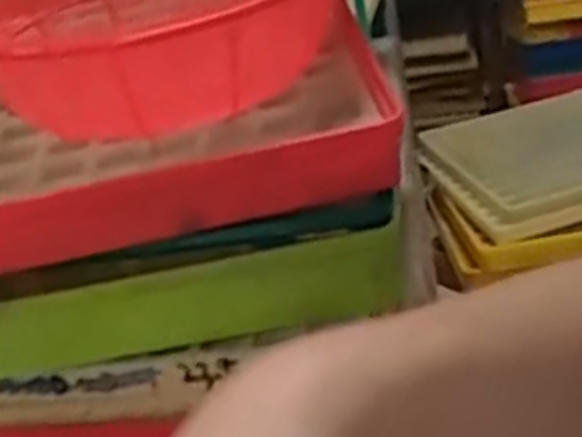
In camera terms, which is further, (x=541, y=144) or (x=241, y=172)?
(x=541, y=144)

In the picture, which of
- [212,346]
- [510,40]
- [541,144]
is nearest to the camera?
[212,346]

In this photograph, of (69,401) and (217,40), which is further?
(69,401)

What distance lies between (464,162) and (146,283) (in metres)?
0.703

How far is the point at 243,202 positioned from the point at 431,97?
4.746 ft

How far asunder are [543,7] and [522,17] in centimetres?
9.0

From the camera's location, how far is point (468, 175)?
102.7cm

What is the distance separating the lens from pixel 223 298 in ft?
1.379

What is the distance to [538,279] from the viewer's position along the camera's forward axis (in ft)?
1.005

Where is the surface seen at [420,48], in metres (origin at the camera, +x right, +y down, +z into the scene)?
(0.275, -0.362, 1.943)

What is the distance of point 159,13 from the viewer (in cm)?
58.1

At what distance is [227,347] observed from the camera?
0.415 m

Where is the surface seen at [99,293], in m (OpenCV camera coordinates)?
(-0.085, 0.034, 0.417)

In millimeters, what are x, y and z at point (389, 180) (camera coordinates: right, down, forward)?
(42, -16, 392)

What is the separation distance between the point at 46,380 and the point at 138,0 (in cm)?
25.8

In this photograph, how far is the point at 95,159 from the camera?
0.415 metres

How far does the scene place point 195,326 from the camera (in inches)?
17.02

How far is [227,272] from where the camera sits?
41.0 centimetres

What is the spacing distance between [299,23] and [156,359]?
0.169 metres

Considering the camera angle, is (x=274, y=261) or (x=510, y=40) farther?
(x=510, y=40)

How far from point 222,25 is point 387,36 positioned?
1.847ft

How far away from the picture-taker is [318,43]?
17.86 inches

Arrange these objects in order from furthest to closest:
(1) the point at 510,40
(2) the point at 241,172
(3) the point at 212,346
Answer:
(1) the point at 510,40
(3) the point at 212,346
(2) the point at 241,172
